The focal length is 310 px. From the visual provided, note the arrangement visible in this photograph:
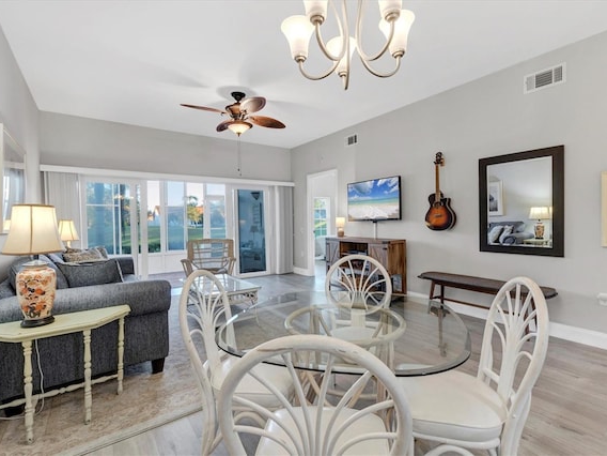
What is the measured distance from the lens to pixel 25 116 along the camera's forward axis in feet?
12.2

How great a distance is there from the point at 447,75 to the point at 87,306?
13.8 ft

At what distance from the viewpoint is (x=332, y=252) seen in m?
5.37

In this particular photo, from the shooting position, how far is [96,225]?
5436mm

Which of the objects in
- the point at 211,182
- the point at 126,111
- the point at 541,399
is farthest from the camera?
the point at 211,182

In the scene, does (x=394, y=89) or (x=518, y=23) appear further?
(x=394, y=89)

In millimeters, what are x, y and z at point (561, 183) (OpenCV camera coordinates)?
(2566, -441, 3036)

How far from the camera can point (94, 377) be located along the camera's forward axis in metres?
2.33

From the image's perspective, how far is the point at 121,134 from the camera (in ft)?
17.8

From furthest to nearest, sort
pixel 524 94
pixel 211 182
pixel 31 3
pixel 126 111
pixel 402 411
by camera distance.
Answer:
pixel 211 182, pixel 126 111, pixel 524 94, pixel 31 3, pixel 402 411

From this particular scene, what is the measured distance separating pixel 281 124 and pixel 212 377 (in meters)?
3.28

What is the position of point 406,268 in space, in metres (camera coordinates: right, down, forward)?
(1.53, 0.59, 4.58)

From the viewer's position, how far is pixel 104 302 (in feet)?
7.39

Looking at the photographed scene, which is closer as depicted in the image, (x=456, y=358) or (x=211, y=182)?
(x=456, y=358)

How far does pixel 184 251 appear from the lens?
26.8 feet

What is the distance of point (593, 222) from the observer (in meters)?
2.86

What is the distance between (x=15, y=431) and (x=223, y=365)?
4.51ft

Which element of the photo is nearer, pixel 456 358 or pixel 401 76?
pixel 456 358

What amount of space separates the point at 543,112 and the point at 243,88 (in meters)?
3.39

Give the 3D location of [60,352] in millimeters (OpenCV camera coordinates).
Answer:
(-1627, 833, 2117)

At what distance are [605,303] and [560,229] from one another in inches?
29.6

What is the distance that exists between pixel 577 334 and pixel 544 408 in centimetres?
151

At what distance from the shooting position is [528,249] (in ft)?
10.8
